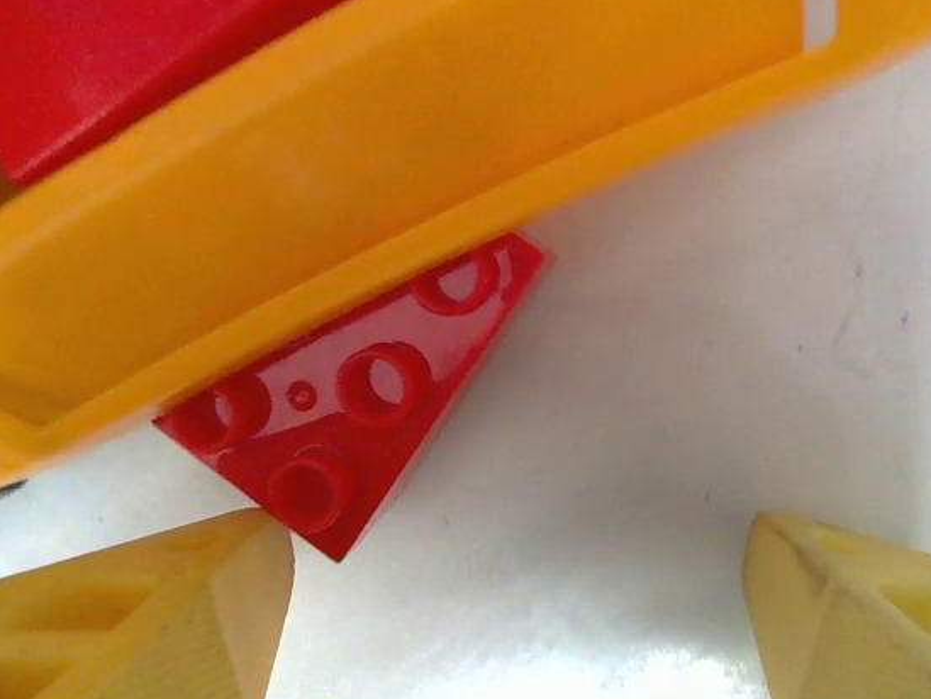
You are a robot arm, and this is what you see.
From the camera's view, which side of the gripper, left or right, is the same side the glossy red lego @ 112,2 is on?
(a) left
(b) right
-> a
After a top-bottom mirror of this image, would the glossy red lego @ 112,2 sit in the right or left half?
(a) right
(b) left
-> b
